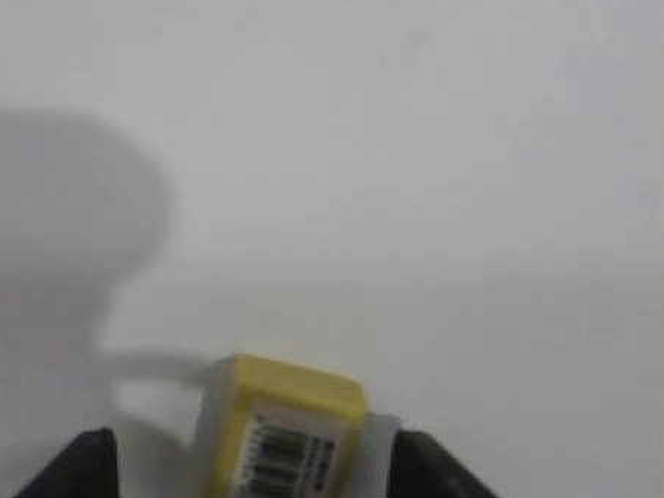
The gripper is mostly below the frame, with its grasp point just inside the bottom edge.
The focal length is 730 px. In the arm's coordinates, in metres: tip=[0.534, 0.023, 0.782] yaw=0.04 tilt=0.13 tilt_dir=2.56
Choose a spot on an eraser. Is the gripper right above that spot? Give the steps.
Eraser: at (280, 466)
Spot straight below the gripper: (248, 480)
Error right in the picture ≈ 0.006 m
Error up in the picture ≈ 0.008 m
Picture right, in the arm's axes = (cos(yaw), sin(yaw)) = (cos(0.04), sin(0.04)) = (0.999, 0.040)
Picture up, in the arm's axes = (-sin(yaw), cos(yaw)) = (-0.040, 0.999)
Move = error right × picture right + error up × picture up = 0.006 × (0.999, 0.040) + 0.008 × (-0.040, 0.999) = (0.006, 0.008) m
Target = tip + move = (0.534, 0.023) + (0.006, 0.008) = (0.540, 0.031) m
Length of the move = √(0.006² + 0.008²) = 0.010 m
Lined up (within 0.02 m)? 0.010 < 0.02, so yes
